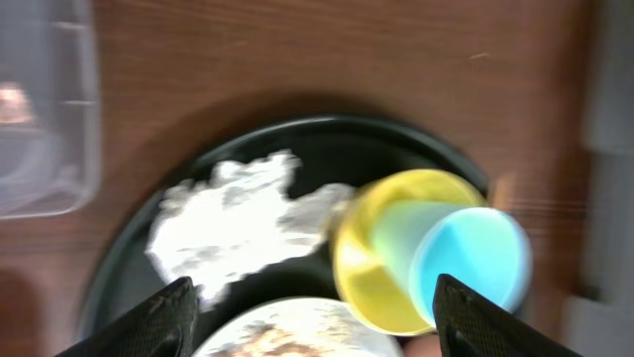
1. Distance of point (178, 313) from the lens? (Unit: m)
~0.084 m.
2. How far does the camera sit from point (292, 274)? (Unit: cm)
~25.5 cm.
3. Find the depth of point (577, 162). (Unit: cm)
~32.1 cm.
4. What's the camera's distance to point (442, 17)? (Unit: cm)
~26.8 cm.
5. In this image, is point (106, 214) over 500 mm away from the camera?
No.
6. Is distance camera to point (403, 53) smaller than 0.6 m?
Yes.
